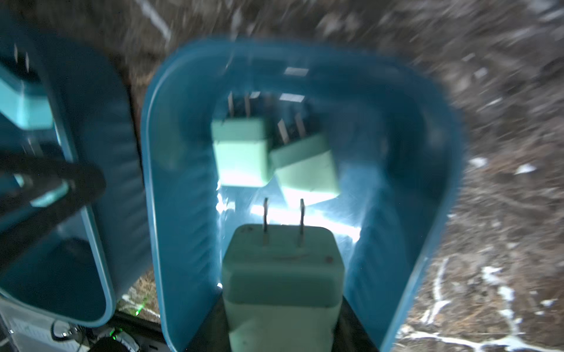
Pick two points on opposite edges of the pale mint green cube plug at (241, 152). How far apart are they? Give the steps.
Real span ≈ 4.2 cm
Edge pixels: (214, 154), (269, 151)
Apparent span = √((269 − 214)² + (154 − 151)²) = 55 px
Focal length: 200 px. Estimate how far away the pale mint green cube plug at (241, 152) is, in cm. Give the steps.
Distance = focal length × real span / apparent span = 200 × 4.2 / 55 = 15.3 cm
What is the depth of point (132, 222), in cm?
17.6
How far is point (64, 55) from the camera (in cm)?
13.2
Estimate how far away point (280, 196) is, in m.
0.182
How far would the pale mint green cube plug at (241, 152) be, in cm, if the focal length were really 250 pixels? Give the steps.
Distance = focal length × real span / apparent span = 250 × 4.2 / 55 = 19.1 cm
